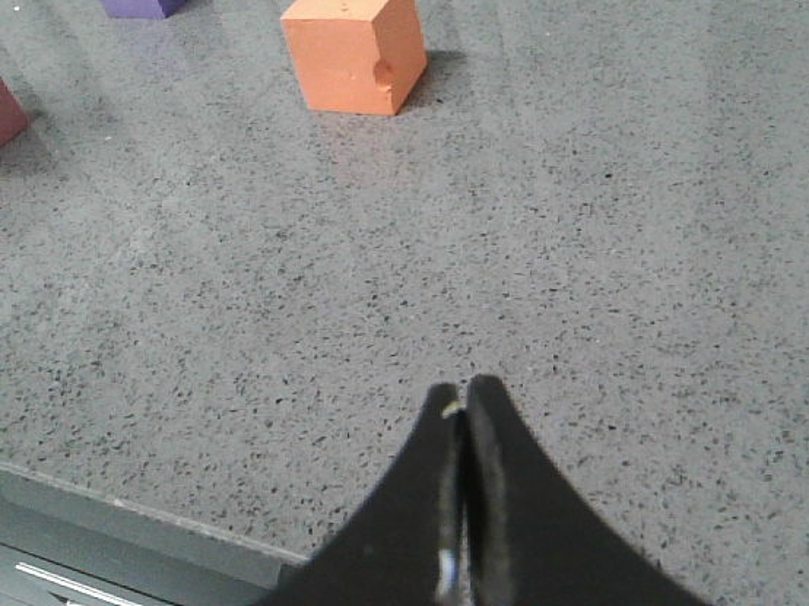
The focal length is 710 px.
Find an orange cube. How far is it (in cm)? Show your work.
Position in the image: (352, 29)
Endpoints: (288, 43), (422, 43)
Size in the image = 422 - 288 = 134 px
Actual size: about 7.9 cm
Distance = focal length * actual size / size in the image = 710 * 7.9 / 134 = 41.9 cm
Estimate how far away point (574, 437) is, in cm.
24.4
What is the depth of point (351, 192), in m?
0.369
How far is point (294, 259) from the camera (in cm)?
33.7
